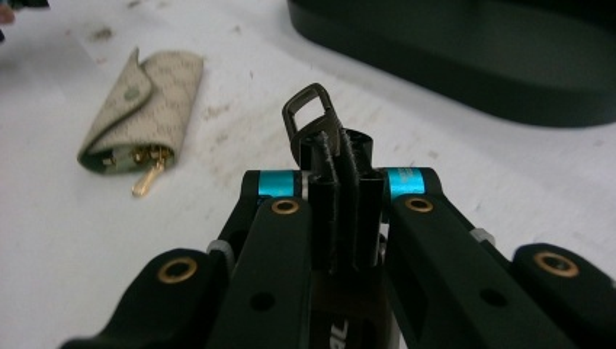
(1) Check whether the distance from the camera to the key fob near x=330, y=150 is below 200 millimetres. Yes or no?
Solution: Yes.
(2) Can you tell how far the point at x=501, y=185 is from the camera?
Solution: Around 166 millimetres.
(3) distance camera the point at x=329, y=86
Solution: Around 234 millimetres.
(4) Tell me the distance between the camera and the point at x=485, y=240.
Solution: Around 68 millimetres.
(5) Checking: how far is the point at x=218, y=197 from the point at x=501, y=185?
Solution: Around 158 millimetres.
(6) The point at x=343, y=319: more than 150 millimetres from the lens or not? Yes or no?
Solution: No.
